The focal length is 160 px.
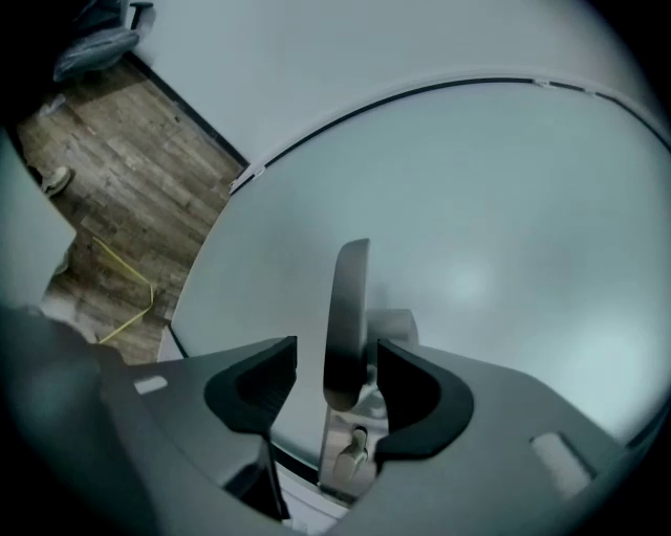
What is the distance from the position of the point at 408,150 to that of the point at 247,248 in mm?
414

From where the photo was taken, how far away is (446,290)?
124 mm

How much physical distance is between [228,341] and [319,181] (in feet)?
1.284

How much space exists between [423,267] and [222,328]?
38.9cm

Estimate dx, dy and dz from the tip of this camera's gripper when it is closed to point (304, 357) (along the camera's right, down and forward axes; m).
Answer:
(-0.031, 0.058, 0.065)

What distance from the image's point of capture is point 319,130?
1.709ft

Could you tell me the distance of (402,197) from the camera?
0.635 ft

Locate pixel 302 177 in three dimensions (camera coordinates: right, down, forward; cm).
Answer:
(-9.1, -23.8, 39.1)

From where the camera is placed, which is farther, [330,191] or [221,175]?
[221,175]

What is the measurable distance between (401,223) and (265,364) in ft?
0.610

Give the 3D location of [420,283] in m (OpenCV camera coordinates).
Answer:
(0.081, 0.017, 0.139)

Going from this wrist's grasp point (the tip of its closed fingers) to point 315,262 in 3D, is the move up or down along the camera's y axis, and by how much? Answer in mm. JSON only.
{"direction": "up", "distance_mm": 57}

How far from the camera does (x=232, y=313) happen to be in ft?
0.960

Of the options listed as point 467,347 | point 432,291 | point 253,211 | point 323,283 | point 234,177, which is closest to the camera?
point 467,347

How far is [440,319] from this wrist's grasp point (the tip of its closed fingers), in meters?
0.098

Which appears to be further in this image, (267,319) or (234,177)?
(234,177)

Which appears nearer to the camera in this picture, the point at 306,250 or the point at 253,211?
the point at 306,250

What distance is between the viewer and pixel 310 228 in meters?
0.269

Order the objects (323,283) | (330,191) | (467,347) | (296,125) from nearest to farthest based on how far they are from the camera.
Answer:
(467,347), (323,283), (330,191), (296,125)

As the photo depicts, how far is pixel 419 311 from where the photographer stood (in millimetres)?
130

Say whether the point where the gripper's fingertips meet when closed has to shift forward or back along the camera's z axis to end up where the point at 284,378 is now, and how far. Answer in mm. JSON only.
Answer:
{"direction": "back", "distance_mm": 32}

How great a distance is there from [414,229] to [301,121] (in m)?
0.877

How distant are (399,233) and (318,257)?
0.117 metres

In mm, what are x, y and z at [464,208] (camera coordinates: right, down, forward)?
(144, -63, 142)

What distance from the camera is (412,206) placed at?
0.179 meters

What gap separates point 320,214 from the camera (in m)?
0.273

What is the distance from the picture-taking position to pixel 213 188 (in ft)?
2.552
